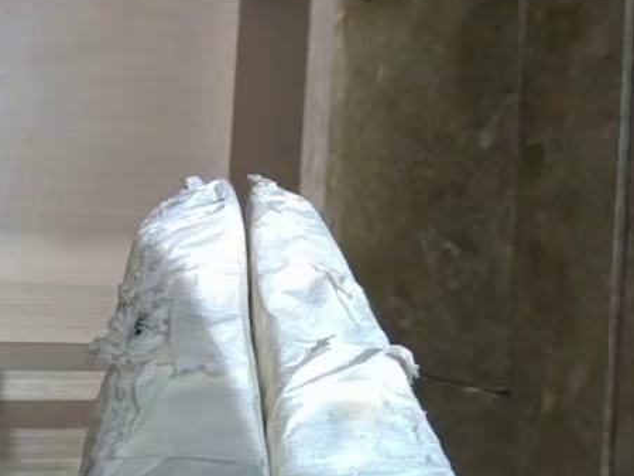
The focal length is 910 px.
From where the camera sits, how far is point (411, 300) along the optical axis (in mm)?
694

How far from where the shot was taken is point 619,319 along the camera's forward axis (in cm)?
52.6

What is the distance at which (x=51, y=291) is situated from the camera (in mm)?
628

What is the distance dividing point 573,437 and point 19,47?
434 mm

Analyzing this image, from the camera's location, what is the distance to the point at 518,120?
60.3 cm

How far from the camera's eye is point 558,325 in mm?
562

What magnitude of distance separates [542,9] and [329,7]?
12.8cm

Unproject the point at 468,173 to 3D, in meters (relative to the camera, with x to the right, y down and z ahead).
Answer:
(0.099, -0.043, 0.645)

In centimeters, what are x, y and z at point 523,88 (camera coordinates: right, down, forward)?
(12.5, -9.3, 60.2)

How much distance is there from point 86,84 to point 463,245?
285mm

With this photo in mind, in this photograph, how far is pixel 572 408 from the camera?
0.548 metres

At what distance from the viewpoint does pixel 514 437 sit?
0.586 metres

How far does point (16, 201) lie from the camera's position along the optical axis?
616mm

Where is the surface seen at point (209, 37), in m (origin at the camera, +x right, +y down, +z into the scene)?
(-0.081, -0.149, 0.684)

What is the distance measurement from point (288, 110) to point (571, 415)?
0.838 ft

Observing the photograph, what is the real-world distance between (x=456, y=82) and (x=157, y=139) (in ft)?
0.701

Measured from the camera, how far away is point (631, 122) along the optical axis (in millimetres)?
527

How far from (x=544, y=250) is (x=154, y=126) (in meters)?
0.282
